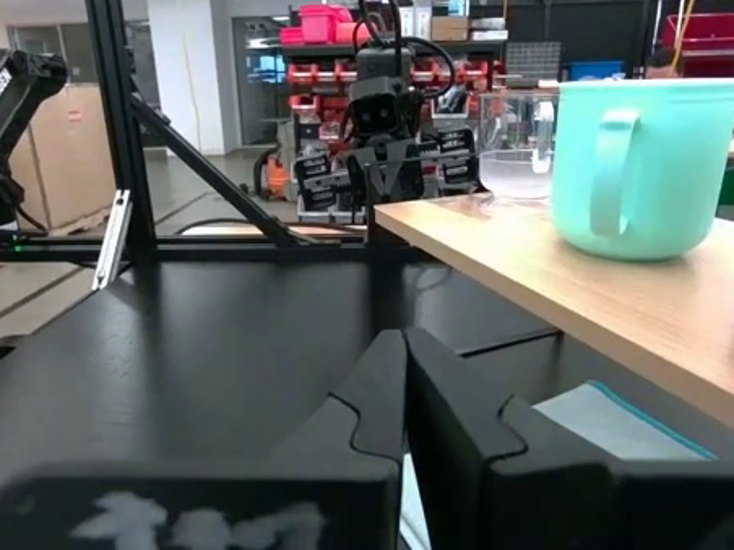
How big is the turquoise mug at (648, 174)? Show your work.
Physical span ≈ 8.9 cm
Endpoints: (648, 80), (648, 258)
Span in pixels = 258 - 80 = 178 px
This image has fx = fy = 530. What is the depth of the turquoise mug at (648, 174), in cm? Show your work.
Depth = focal length · physical span / span in pixels = 530 · 8.9 / 178 = 26.5 cm
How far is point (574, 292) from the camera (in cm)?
24.5
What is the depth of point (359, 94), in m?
0.530
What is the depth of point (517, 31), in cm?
375.0
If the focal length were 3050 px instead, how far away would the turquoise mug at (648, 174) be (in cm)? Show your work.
Depth = focal length · physical span / span in pixels = 3050 · 8.9 / 178 = 152.5 cm
